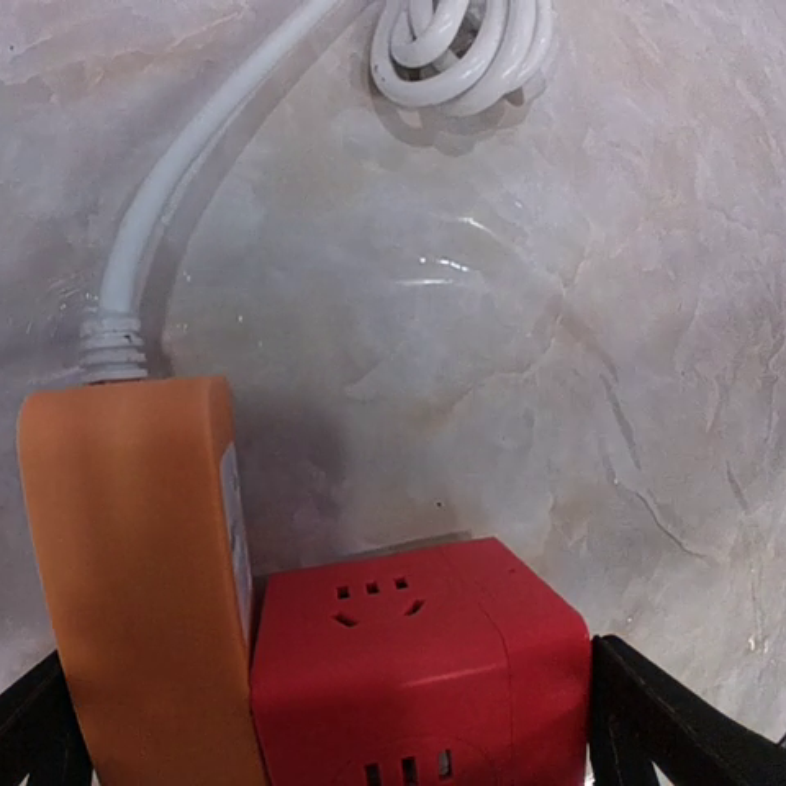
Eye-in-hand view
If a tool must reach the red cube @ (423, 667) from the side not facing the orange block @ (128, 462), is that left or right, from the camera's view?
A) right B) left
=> A
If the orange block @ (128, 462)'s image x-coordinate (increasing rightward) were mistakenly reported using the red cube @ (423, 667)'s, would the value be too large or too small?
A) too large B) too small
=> A
